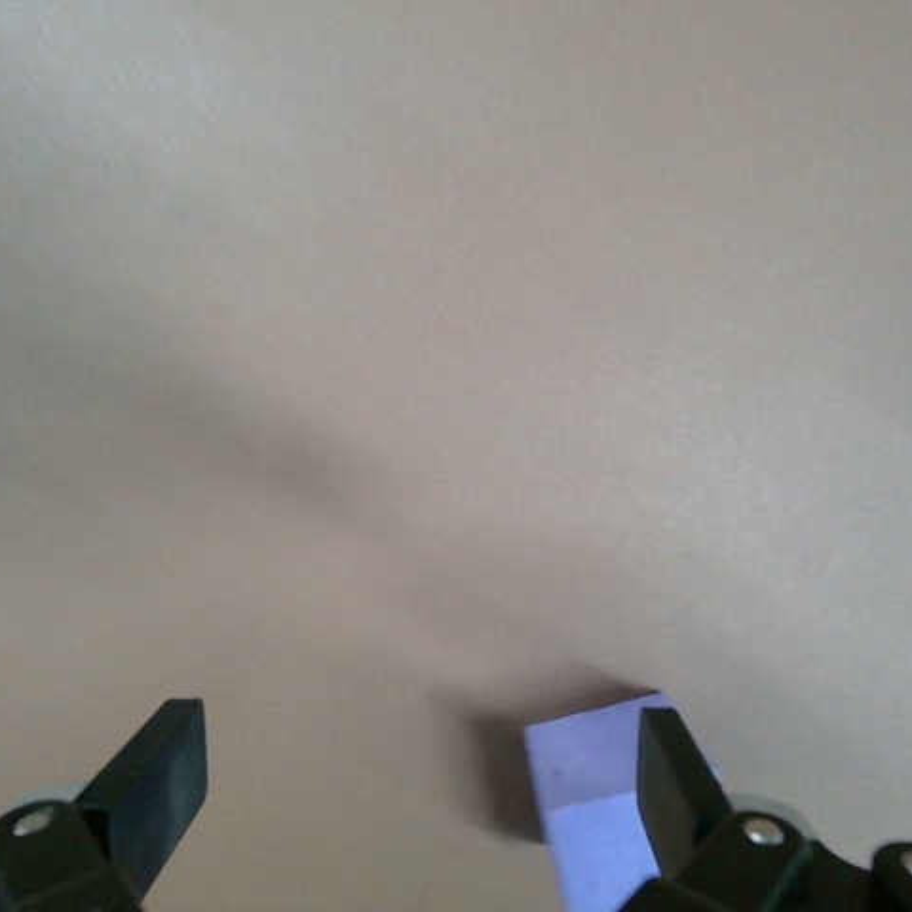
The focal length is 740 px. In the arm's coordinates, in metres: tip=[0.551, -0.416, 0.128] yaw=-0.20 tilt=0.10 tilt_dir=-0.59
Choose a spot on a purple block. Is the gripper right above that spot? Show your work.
Purple block: at (584, 755)
Where the gripper would land: (412, 578)
Error right in the image ≈ 0.064 m
Error up in the image ≈ -0.066 m
Image right, in the arm's axes = (cos(yaw), sin(yaw)) = (cos(-0.20), sin(-0.20)) = (0.980, -0.199)
Image up, in the arm's axes = (-sin(yaw), cos(yaw)) = (0.199, 0.980)
Move = error right · image right + error up · image up = 0.064 · (0.980, -0.199) + (-0.066) · (0.199, 0.980) = (0.050, -0.077) m
Goal = tip + move = (0.551, -0.416) + (0.050, -0.077) = (0.601, -0.493) m
Distance to move = √(0.050² + (-0.077)²) = 0.092 m
Lined up (within 0.02 m)? 0.092 ≥ 0.02, so no
